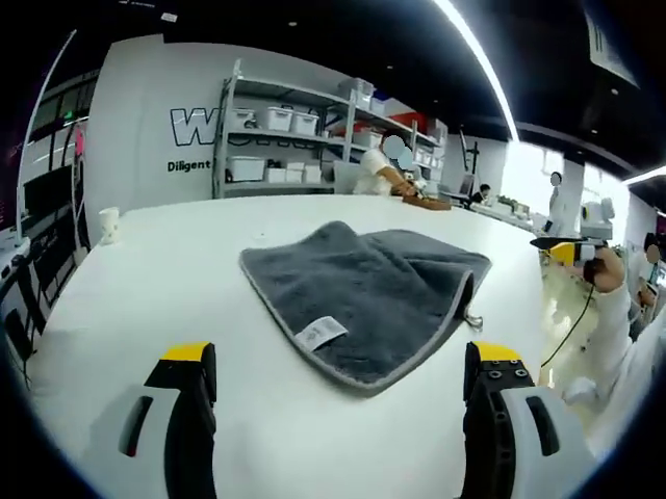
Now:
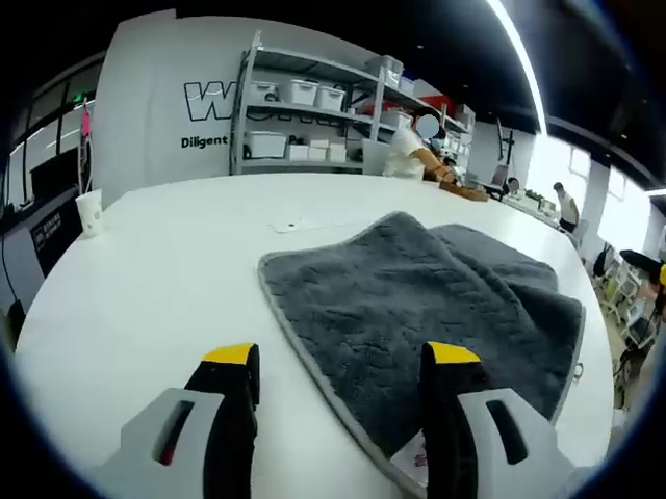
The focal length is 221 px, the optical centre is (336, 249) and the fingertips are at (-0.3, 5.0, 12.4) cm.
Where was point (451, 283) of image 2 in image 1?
[361, 261]
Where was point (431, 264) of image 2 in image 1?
[350, 251]
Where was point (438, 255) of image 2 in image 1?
[357, 246]
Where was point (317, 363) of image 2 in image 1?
[272, 303]
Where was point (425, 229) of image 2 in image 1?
[352, 231]
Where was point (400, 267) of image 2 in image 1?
[329, 254]
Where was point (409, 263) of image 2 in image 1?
[336, 252]
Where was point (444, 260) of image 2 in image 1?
[360, 249]
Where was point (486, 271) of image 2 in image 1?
[393, 255]
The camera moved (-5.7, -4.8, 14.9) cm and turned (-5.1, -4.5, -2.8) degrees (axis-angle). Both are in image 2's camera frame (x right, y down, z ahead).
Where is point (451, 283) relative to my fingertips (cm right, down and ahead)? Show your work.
Match in image 1: (361, 261)
Lens distortion: too large to triangulate
Depth ≈ 22.6 cm
Right of the camera ≈ 13.1 cm
Down from the camera ≈ 3.9 cm
From the fingertips = (right, down, depth) - fingertips = (13.1, 3.9, 22.6) - (-0.3, 5.0, 12.4) = (13.4, -1.1, 10.2) cm
Between the fingers? no
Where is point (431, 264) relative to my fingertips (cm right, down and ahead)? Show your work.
Match in image 1: (350, 251)
Lens distortion: too large to triangulate
Depth ≈ 25.1 cm
Right of the camera ≈ 11.5 cm
Down from the camera ≈ 1.9 cm
From the fingertips = (right, down, depth) - fingertips = (11.5, 1.9, 25.1) - (-0.3, 5.0, 12.4) = (11.8, -3.1, 12.7) cm
Between the fingers? no
